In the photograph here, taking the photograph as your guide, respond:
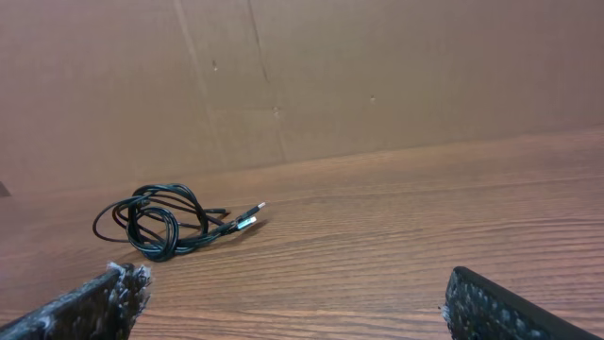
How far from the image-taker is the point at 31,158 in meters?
0.787

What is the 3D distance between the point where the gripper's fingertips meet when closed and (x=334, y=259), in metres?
0.286

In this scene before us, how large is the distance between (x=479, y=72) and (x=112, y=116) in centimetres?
75.6

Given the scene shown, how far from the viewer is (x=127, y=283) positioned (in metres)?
0.083

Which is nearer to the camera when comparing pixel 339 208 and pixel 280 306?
pixel 280 306

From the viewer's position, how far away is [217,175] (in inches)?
26.71

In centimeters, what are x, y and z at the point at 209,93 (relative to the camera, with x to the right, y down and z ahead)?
(-18.4, -15.4, 62.7)

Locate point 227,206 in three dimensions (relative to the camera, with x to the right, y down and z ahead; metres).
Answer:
(-0.127, 0.067, 0.542)

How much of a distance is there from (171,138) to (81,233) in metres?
0.254

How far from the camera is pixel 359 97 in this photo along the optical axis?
0.579 metres

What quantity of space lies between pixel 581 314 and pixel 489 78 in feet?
1.317

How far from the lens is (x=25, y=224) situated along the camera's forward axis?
2.159 ft

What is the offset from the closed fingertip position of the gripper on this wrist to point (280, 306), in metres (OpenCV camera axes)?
(-0.020, 0.110, 0.226)

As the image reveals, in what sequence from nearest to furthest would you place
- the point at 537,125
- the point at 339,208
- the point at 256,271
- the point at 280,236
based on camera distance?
the point at 256,271 → the point at 280,236 → the point at 339,208 → the point at 537,125

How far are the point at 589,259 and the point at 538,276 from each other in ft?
0.182

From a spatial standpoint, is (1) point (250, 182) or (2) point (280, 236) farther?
(1) point (250, 182)

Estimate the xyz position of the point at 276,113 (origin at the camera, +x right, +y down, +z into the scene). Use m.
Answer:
(-0.046, -0.110, 0.621)

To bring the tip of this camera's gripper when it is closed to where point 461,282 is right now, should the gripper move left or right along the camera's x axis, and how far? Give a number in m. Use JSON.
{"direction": "right", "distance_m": 0.047}

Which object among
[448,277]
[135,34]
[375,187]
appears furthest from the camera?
[135,34]

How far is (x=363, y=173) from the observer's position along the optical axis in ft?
1.793

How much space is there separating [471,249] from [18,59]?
93.5 cm

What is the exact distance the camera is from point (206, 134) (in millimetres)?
669

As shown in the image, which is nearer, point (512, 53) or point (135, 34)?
point (512, 53)

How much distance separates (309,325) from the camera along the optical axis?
0.963ft

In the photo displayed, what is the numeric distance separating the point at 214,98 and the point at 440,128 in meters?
0.449

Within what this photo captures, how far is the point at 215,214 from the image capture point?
0.521 m

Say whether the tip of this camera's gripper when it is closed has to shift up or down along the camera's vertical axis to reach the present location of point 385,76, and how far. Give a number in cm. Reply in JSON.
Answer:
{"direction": "up", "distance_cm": 20.1}
